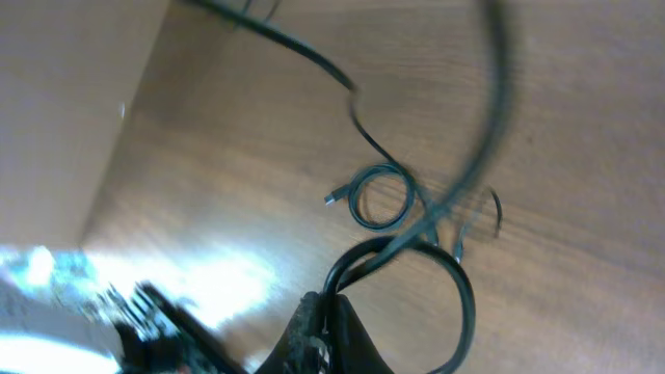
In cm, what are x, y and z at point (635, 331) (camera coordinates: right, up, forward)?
(26.1, -12.4, 28.5)

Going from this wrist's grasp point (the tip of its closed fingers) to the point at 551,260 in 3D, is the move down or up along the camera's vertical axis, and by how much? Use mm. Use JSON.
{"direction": "down", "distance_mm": 37}

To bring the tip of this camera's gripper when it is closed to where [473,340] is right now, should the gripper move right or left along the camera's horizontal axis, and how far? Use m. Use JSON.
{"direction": "right", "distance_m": 0.150}

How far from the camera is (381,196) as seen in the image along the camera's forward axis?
441mm

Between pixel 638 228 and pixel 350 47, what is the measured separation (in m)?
0.420

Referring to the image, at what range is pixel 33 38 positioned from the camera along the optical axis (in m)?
0.711

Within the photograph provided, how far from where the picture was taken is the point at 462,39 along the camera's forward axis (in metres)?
0.427

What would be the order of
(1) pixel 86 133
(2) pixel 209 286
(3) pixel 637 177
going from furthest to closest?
(1) pixel 86 133 → (2) pixel 209 286 → (3) pixel 637 177

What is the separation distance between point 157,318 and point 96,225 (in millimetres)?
415

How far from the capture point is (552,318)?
317 millimetres

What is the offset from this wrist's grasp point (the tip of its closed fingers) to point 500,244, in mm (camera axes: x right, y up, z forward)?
(181, -26, 260)

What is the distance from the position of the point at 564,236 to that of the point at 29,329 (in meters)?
0.514

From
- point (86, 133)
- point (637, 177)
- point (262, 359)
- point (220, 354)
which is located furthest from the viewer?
point (86, 133)

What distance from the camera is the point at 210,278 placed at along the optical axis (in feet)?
1.912

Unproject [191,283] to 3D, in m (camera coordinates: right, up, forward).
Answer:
(-0.249, -0.174, 0.607)

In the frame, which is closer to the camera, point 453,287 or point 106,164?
point 453,287

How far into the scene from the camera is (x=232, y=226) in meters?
0.582

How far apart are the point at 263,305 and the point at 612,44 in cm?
53.3

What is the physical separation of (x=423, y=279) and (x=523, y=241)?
0.114 meters

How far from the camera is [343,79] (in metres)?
0.520

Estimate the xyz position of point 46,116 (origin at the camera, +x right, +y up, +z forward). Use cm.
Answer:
(-64.7, 16.0, 76.2)

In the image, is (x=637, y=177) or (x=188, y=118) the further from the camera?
(x=188, y=118)

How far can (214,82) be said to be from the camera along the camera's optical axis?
2.315ft

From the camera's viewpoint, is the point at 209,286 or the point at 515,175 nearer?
the point at 515,175

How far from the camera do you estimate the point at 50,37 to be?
731mm

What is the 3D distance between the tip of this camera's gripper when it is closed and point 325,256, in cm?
37.9

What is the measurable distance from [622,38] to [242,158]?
533 millimetres
